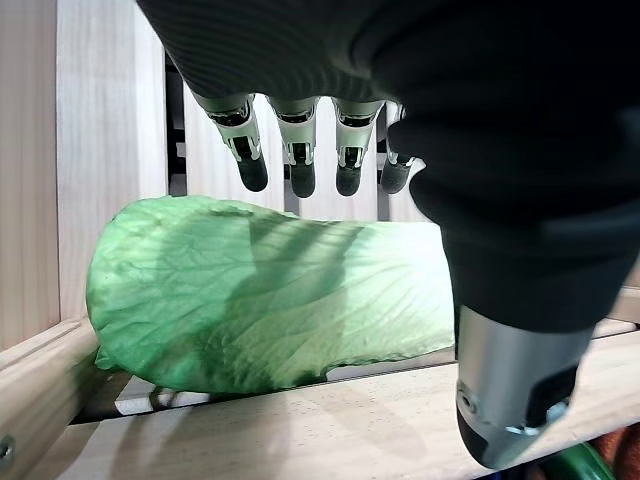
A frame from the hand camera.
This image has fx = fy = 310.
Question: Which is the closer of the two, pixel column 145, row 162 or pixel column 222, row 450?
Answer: pixel column 222, row 450

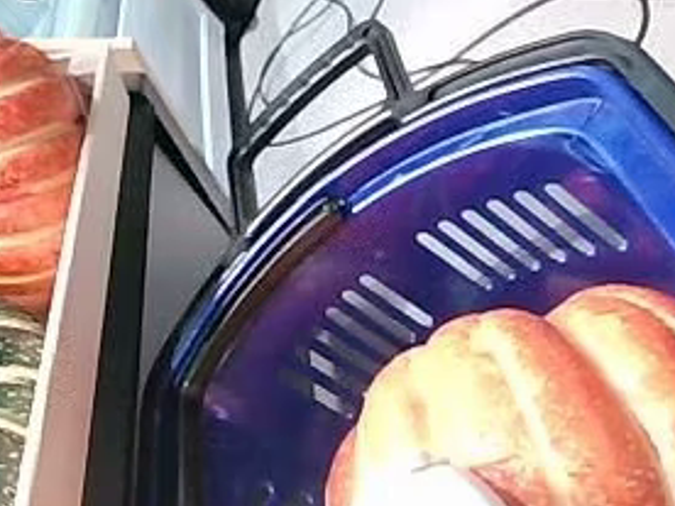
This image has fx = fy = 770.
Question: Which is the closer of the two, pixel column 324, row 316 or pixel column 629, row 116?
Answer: pixel column 629, row 116

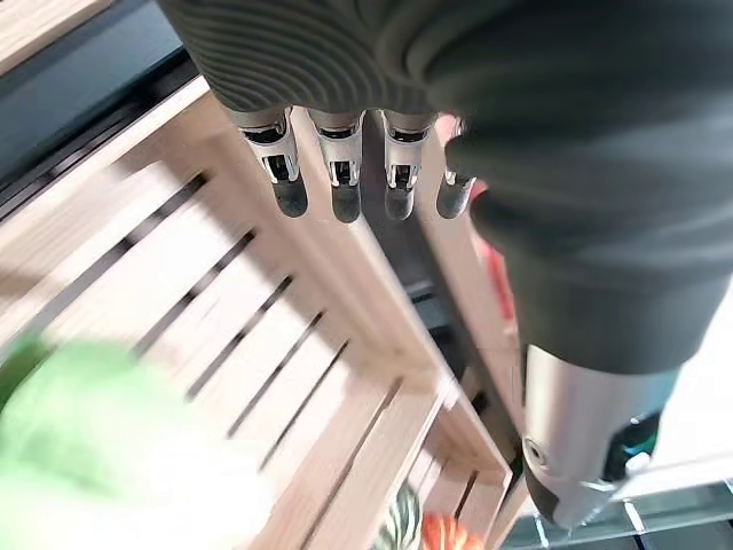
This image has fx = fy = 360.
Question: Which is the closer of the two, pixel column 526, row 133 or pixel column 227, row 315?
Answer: pixel column 526, row 133

